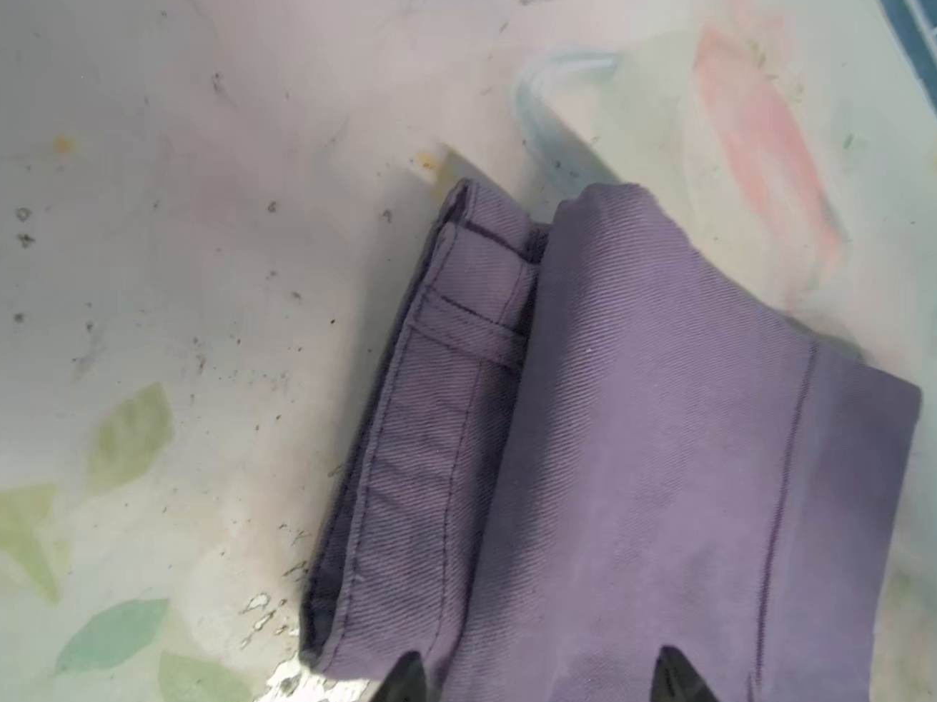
Tell me which way, left or right, the TCP should go for the cloth seen at column 625, row 475. right
The cloth seen at column 625, row 475: how far in front of the fingers, along the direction the hand points? Report lengths in centimeters. 8.6
